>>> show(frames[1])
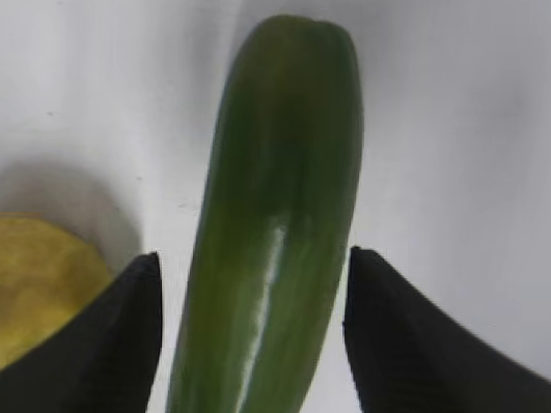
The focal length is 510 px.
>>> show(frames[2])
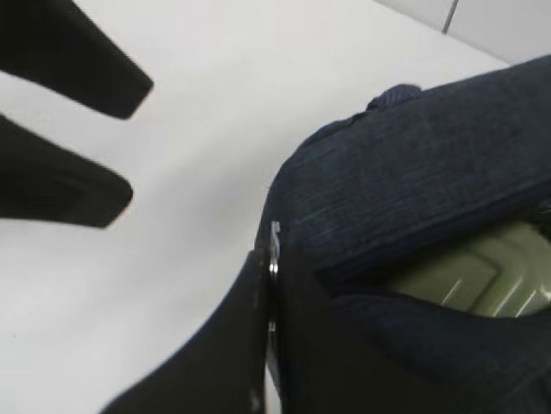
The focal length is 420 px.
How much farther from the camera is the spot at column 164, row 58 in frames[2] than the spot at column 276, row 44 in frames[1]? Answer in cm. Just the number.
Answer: 37.5
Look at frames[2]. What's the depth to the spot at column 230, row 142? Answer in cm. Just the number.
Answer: 42.2
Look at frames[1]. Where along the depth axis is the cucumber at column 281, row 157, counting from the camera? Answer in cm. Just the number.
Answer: 13.7
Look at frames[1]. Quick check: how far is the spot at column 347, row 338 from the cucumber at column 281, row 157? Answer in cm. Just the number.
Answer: 4.9
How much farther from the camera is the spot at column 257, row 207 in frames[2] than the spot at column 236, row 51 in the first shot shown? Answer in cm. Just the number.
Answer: 20.9
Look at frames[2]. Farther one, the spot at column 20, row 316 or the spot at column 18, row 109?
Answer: spot at column 18, row 109
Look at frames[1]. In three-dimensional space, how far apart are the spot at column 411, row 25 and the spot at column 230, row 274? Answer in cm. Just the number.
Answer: 9.6
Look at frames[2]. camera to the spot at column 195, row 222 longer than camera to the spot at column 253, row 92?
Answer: No
